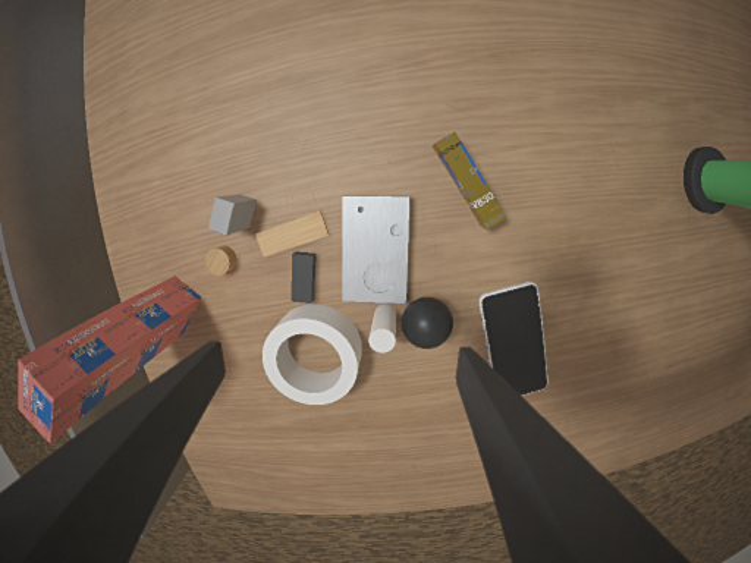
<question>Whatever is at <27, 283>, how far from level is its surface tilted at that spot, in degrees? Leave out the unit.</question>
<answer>90</answer>
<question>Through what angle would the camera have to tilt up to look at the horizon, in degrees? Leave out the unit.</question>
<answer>74</answer>
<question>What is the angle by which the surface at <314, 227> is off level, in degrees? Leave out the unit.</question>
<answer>0</answer>
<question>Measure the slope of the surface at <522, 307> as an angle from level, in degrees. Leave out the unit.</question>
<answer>0</answer>
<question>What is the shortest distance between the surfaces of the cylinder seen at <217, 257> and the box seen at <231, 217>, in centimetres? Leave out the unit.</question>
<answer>3.0</answer>
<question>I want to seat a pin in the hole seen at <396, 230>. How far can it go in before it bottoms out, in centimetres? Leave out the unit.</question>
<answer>0.7</answer>
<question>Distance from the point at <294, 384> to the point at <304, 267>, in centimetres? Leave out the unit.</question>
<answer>13.7</answer>
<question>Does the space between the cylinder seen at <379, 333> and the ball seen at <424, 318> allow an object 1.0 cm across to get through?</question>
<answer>No.</answer>
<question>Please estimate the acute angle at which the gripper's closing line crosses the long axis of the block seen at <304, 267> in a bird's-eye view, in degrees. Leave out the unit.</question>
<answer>86</answer>
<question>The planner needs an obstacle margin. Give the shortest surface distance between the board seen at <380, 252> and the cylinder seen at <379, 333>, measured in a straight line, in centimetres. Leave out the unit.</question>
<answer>0.7</answer>
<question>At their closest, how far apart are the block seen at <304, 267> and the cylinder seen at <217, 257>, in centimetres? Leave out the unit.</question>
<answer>7.5</answer>
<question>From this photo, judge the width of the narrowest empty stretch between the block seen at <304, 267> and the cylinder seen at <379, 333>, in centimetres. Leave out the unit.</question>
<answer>7.2</answer>
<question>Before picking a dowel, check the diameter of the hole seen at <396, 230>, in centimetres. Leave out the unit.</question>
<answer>1.3</answer>
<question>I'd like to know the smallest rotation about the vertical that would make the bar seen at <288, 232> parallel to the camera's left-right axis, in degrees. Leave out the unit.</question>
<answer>18</answer>
